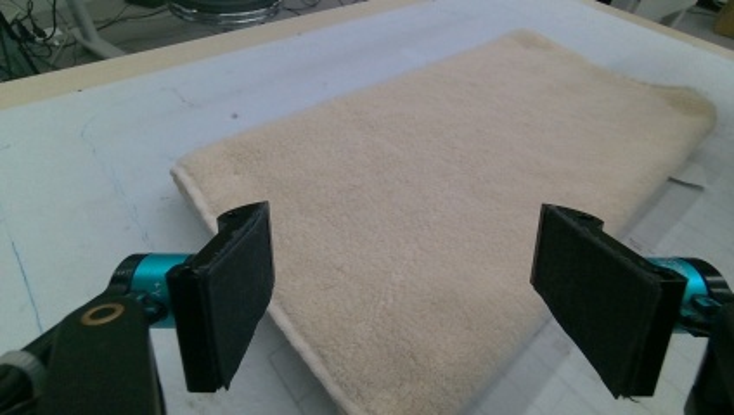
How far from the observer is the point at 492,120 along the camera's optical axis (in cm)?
26.2

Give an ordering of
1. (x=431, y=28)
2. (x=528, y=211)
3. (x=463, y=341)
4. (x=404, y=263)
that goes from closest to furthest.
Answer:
(x=463, y=341), (x=404, y=263), (x=528, y=211), (x=431, y=28)

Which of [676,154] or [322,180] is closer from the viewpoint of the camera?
[322,180]

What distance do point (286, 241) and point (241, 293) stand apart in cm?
10.0

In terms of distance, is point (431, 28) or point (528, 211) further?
point (431, 28)

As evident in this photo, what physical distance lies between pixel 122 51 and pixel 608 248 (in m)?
1.95

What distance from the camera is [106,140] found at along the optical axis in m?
0.25

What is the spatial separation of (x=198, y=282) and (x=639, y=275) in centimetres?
7.8

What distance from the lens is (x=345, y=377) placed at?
0.455 feet

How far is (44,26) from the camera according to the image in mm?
1527

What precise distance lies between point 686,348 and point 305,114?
0.808 feet

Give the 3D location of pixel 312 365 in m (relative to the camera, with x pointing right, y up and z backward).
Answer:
(-0.021, -0.060, -0.142)

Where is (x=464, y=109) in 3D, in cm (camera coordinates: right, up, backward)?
(6.9, 7.0, -26.7)

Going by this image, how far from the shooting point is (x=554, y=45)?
35.2 cm

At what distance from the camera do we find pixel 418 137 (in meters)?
0.24

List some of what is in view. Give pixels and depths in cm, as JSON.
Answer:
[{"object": "towel", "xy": [450, 189], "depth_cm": 21.2}]

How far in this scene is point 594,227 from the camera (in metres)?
0.08

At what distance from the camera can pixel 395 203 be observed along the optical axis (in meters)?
0.20
